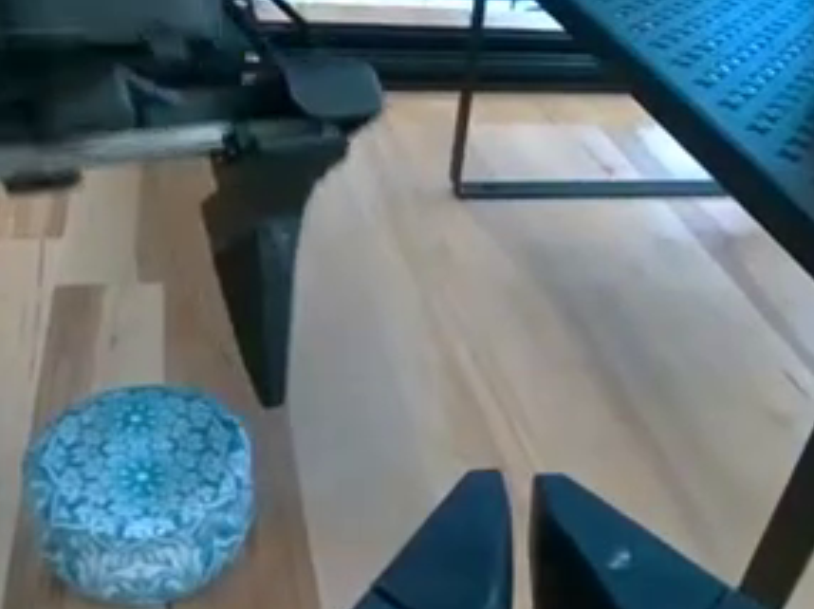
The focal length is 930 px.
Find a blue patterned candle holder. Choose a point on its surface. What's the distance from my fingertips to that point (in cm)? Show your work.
Where the fingertips would meet: pixel (534, 511), depth ≈ 10.9 cm
Blue patterned candle holder: pixel (138, 459), depth ≈ 26.0 cm
Ahead = object depth - fingertip depth = 26.0 - 10.9 = 15.1 cm
Right of the fingertips ≈ -9.6 cm
Down from the fingertips ≈ 1.1 cm
Straight-line distance = sqrt(ahead^2 + right^2 + down^2) = sqrt(15.1^2 + (-9.6)^2 + 1.1^2) = 17.9 cm
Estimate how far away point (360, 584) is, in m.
0.282
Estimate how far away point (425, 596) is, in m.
0.073
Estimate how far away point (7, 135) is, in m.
0.232
